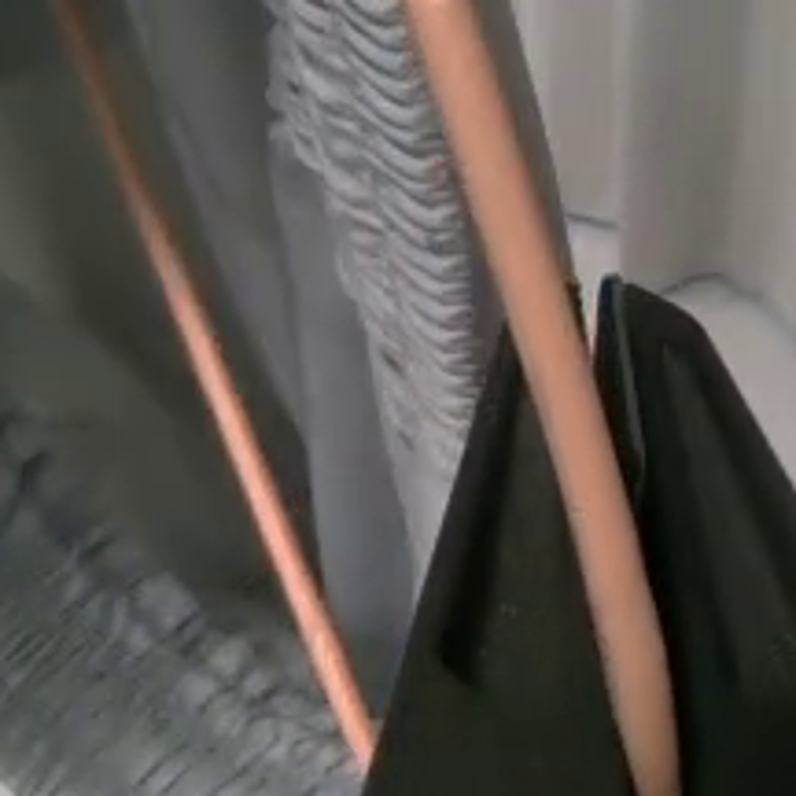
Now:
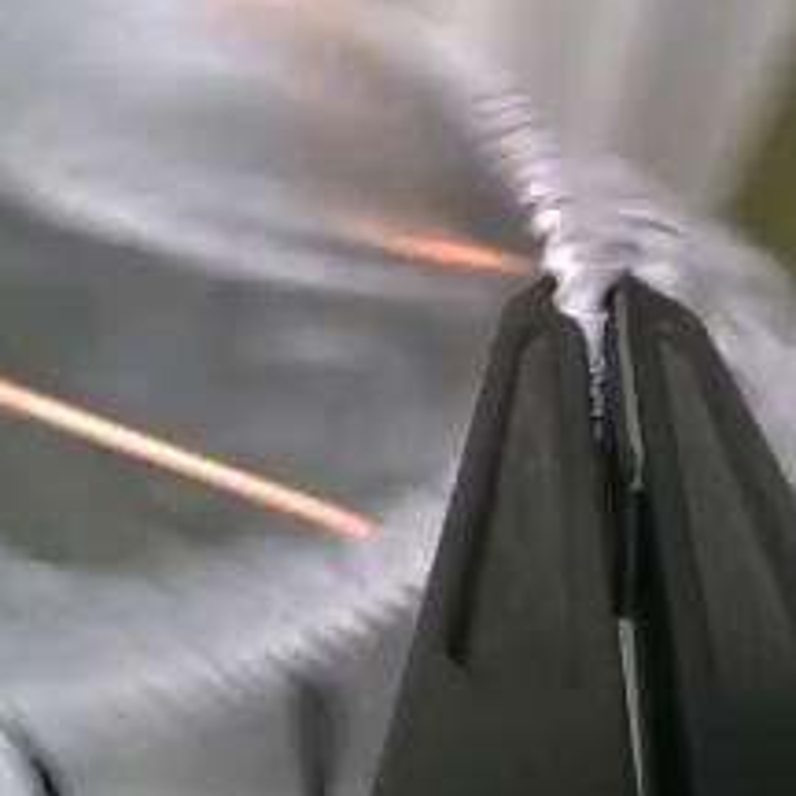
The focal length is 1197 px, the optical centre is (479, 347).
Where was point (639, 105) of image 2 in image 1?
out of view
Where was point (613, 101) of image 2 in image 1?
out of view
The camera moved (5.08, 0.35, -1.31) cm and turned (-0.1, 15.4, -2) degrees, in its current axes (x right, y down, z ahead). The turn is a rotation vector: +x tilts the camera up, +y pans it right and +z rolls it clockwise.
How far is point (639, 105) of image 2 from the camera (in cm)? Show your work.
Same point in image 1: out of view, so can't triangulate
Depth by eye ≈ 118.7 cm
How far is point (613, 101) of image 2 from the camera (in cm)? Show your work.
Same point in image 1: out of view, so can't triangulate
Depth by eye ≈ 119.7 cm
